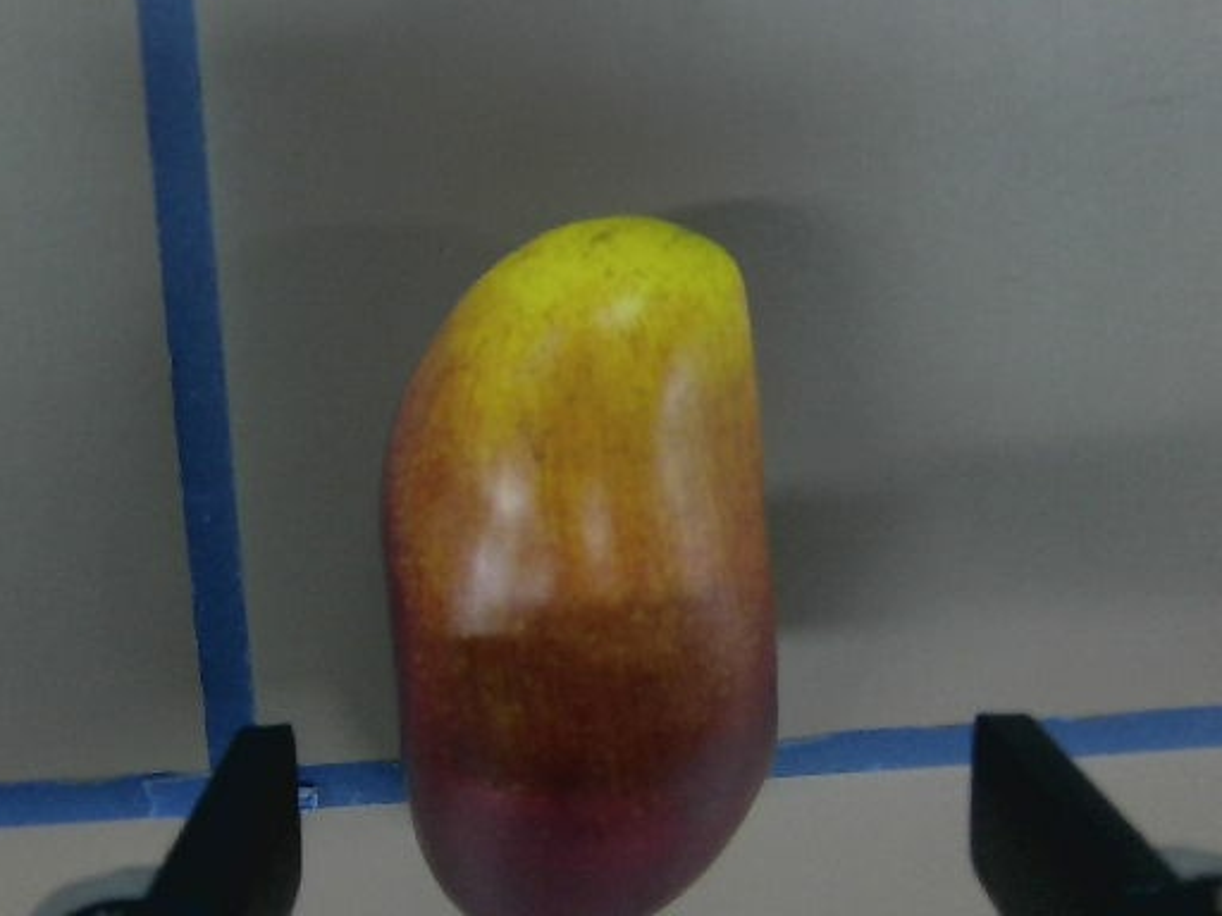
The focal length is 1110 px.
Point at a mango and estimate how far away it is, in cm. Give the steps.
Location: (578, 576)
Edges: (389, 583), (768, 554)
Apparent span = √((768 − 389)² + (583 − 554)²) = 380 px
True span ≈ 5.8 cm
Distance from the camera = focal length × true span ÷ apparent span = 1110 × 5.8 ÷ 380 = 16.9 cm
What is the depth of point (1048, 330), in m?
0.208
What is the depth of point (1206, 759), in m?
0.226
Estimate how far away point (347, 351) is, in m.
0.202
